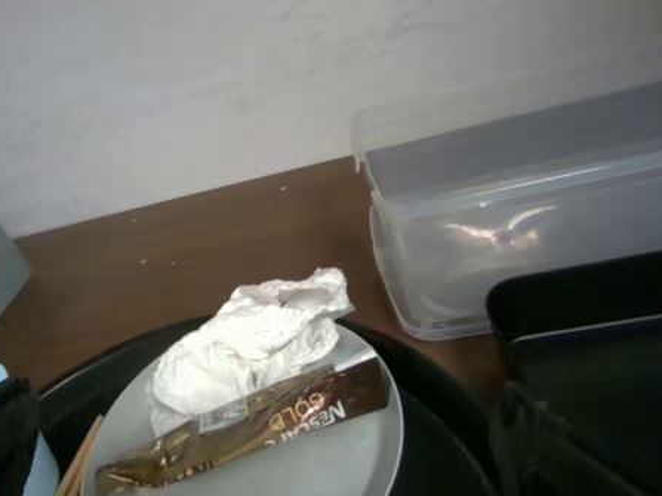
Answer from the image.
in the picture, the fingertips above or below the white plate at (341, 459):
above
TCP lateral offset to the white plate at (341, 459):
right: 4.2 cm
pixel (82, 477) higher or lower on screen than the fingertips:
lower
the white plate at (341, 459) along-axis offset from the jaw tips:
11.2 cm
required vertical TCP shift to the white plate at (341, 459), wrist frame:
down: 15.0 cm
